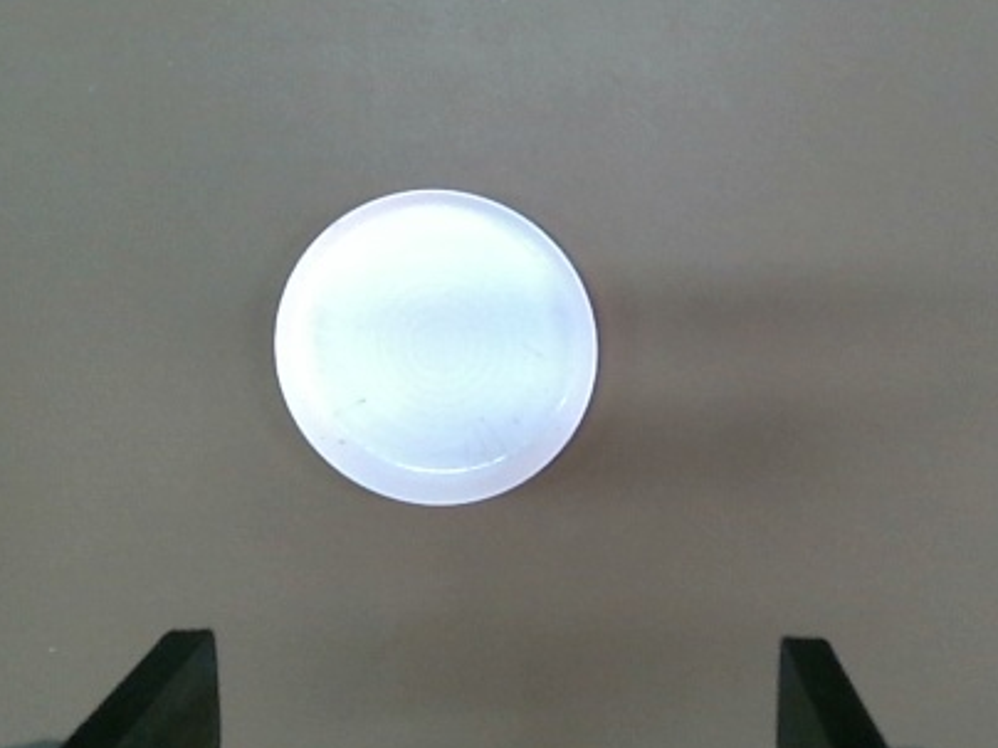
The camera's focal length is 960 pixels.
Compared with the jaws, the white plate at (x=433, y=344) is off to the left.
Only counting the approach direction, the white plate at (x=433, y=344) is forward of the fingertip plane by 16 in.
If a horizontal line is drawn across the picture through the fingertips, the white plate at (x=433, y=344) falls above it.
